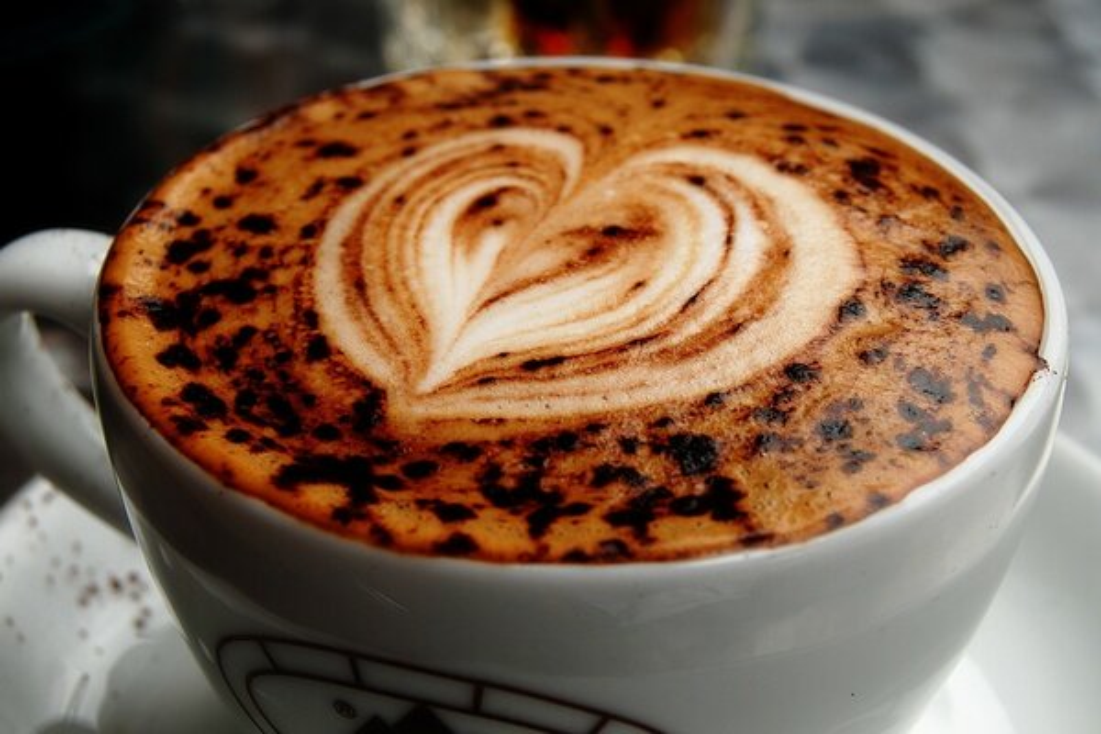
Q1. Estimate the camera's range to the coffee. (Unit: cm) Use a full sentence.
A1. The range from the camera to the coffee is 22.6 cm.

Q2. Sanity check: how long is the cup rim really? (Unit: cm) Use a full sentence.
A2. The longest measurement of the cup rim is around 8.8 cm.

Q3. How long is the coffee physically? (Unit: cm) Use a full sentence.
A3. A ruler laid along the coffee would read about 9.6 cm.

